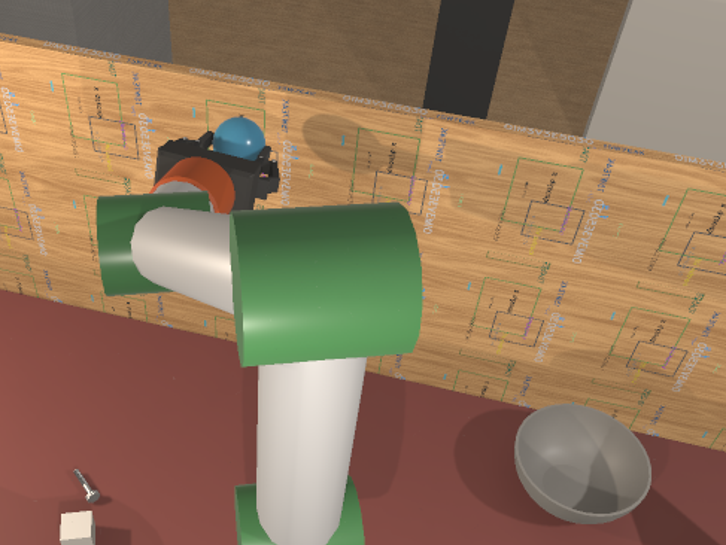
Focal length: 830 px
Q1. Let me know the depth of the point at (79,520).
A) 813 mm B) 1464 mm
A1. A

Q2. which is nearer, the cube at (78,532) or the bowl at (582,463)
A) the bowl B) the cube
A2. B

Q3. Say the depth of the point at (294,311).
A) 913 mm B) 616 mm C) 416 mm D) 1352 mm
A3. C

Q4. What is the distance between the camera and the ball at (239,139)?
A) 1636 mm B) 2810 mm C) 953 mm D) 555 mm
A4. C

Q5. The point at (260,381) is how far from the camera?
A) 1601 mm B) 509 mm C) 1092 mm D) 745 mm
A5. B

